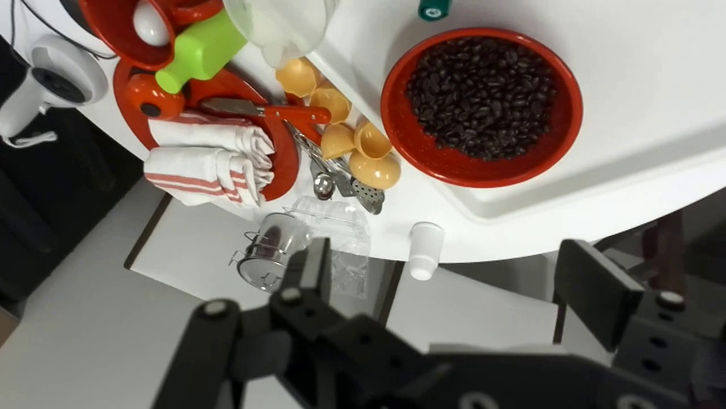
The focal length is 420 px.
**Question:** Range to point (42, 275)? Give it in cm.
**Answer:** 98.7 cm

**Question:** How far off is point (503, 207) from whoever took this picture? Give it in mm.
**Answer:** 468 mm

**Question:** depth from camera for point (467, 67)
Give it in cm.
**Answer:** 35.3 cm

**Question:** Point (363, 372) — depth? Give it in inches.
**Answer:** 3.3 in

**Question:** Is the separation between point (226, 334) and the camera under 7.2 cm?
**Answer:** nope

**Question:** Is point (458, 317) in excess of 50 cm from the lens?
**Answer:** yep

